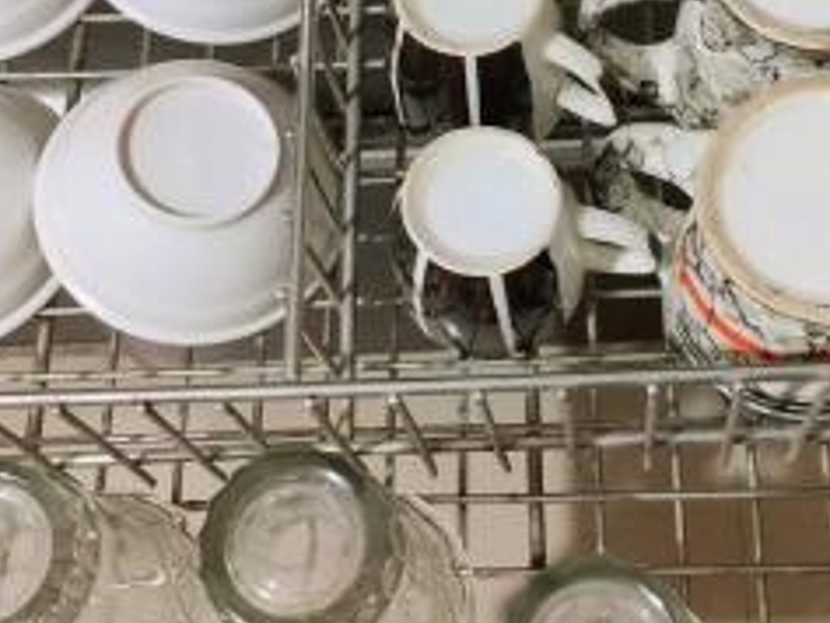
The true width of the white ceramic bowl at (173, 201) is 9.8 cm.
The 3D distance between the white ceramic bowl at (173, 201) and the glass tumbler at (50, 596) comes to 16.0 cm.
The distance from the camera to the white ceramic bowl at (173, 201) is 79.9 cm.
